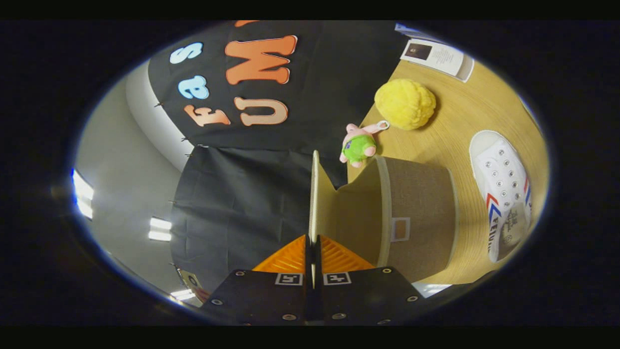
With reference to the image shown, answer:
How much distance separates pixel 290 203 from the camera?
1.055 m

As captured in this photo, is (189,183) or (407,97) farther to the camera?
(189,183)

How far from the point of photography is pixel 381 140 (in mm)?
516

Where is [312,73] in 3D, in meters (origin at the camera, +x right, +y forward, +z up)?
(0.007, 0.590, 0.513)

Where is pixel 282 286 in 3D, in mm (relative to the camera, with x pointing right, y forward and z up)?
(-14, 60, -62)

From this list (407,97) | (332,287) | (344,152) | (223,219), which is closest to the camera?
(332,287)

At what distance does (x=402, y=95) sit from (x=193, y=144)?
1444 millimetres

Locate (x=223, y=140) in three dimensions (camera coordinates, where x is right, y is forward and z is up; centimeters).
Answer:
(-63.9, 107.0, 29.7)

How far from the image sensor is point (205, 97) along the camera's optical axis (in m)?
0.688

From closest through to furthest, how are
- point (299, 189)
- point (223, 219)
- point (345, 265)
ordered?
point (345, 265) → point (223, 219) → point (299, 189)

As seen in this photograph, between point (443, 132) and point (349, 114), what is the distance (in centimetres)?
63.6

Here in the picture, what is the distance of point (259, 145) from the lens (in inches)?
44.39

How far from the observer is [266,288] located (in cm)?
5.7

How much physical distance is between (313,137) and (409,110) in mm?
794

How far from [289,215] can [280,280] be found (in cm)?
98.7

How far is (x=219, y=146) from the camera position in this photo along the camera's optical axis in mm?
1142

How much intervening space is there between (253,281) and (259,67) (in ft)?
2.704

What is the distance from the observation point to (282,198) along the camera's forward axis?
1.063m

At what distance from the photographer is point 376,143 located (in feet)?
1.819

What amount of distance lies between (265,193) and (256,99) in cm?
66.8

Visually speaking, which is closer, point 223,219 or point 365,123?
point 365,123

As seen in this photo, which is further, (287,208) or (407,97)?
(287,208)

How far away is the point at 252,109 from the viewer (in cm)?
80.6
